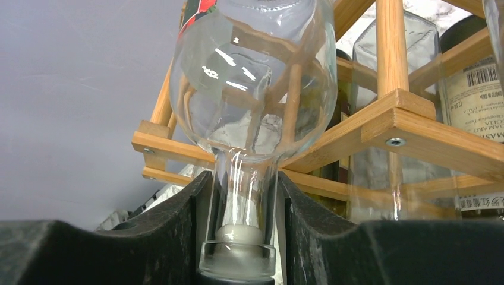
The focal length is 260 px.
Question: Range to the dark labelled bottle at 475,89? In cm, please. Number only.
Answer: 19.1

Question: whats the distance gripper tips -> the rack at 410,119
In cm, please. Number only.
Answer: 8.8

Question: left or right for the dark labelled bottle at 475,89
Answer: right

